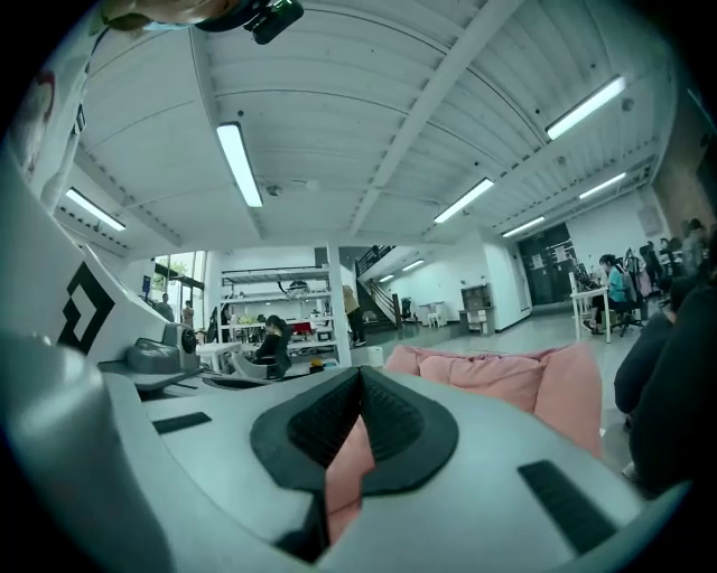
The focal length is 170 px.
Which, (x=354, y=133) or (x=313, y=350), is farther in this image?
(x=313, y=350)

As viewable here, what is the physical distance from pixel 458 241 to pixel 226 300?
5508 millimetres

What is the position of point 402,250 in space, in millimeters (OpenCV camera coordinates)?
(1197, -987, 4710)

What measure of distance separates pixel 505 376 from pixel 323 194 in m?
2.864

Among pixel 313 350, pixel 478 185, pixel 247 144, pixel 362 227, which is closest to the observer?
pixel 247 144

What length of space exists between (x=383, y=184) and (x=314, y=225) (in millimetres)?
1772

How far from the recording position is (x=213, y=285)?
19.105 ft

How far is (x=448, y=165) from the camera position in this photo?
198.4cm

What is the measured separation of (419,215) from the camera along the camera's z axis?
3360mm

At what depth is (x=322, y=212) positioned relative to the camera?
2915 millimetres

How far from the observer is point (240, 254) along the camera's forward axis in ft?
20.410

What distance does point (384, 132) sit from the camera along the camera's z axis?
1.498 metres

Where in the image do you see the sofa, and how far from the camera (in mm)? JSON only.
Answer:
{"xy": [505, 378], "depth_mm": 311}

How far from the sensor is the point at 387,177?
6.541ft

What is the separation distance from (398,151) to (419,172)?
696 millimetres

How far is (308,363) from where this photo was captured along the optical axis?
2813 mm

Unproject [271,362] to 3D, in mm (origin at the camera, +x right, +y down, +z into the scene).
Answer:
(-1036, 902, 1717)

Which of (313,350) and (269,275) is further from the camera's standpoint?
(313,350)
